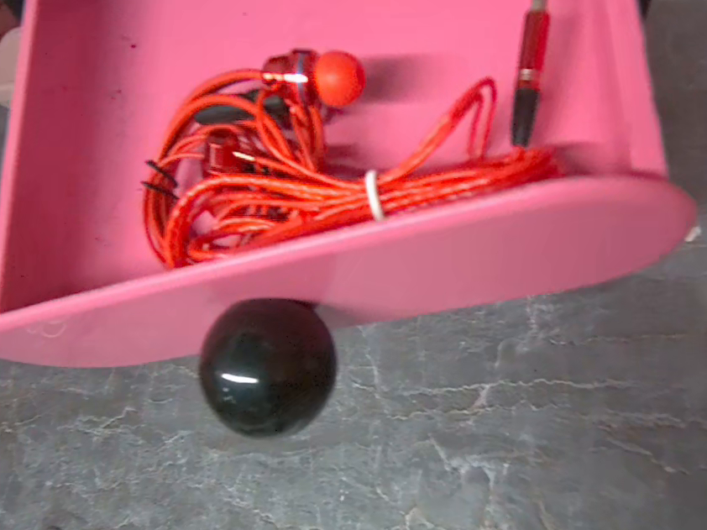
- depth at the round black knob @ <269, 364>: 11.7 centimeters.
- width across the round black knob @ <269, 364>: 2.9 centimeters.
